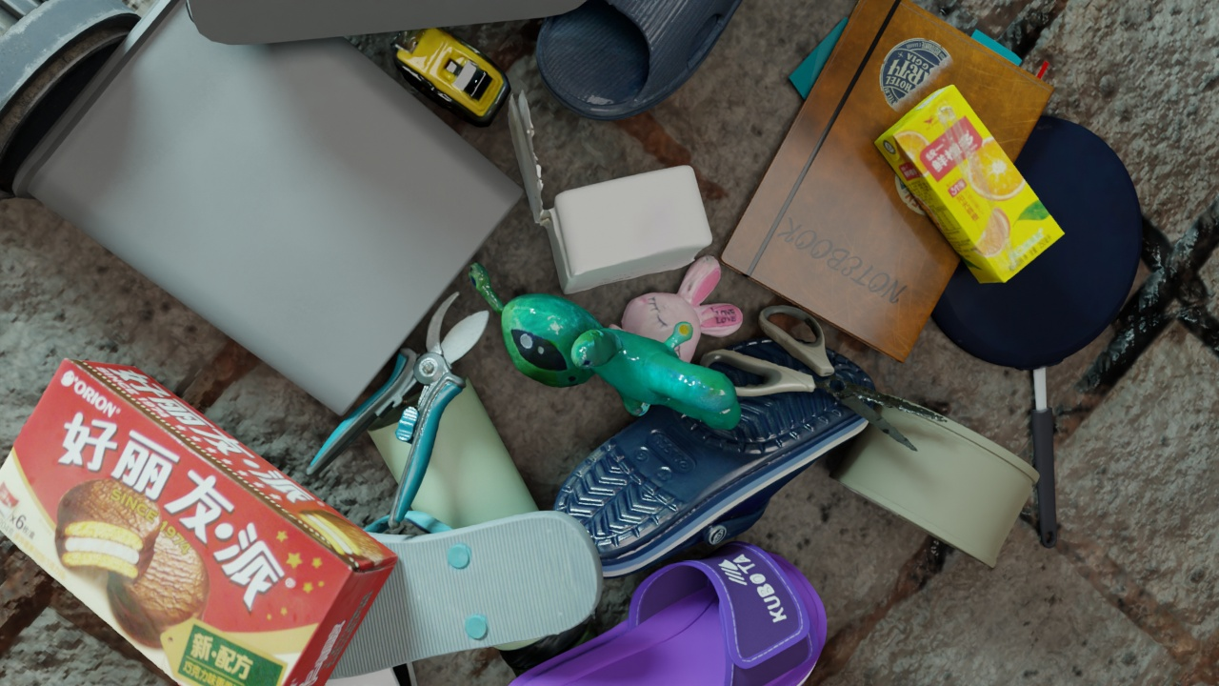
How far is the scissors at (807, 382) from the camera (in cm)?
59.9
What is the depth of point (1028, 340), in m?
0.694
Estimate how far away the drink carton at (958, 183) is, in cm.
62.5
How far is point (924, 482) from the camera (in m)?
0.604
